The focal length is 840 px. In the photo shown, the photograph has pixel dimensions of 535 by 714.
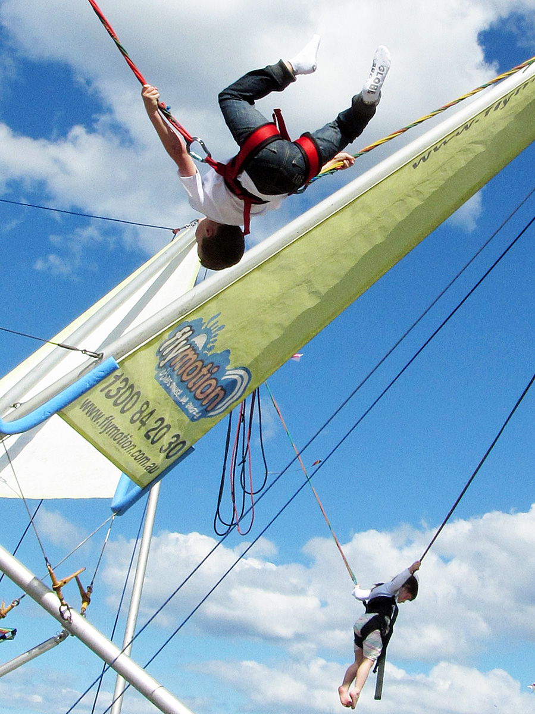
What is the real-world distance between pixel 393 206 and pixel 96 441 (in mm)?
2622

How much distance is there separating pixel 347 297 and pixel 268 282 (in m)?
0.69

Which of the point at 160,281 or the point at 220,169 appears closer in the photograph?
the point at 220,169

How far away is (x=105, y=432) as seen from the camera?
5383 millimetres

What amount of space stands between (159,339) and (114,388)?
42 cm

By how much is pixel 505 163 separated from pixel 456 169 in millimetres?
535

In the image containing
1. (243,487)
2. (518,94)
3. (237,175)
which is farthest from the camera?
(243,487)

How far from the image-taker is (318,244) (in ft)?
18.8

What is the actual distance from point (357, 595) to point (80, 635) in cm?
239

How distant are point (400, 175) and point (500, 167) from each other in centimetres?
100

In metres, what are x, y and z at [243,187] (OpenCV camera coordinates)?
(-0.15, -1.06, 5.23)

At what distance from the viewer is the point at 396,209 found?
5.96 meters

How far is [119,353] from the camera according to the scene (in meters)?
5.24

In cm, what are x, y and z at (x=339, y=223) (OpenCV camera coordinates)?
(50, -92, 577)

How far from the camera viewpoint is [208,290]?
543 cm

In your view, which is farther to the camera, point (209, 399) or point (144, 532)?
point (144, 532)

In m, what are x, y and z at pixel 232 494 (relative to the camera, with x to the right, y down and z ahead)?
(-0.31, 1.24, 7.54)

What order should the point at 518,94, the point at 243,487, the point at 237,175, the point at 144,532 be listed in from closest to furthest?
the point at 237,175 < the point at 518,94 < the point at 243,487 < the point at 144,532

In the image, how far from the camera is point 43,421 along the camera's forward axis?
17.1ft

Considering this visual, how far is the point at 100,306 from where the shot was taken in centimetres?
980

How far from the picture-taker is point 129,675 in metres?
6.27

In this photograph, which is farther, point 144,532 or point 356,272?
point 144,532

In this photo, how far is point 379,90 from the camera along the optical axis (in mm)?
5188
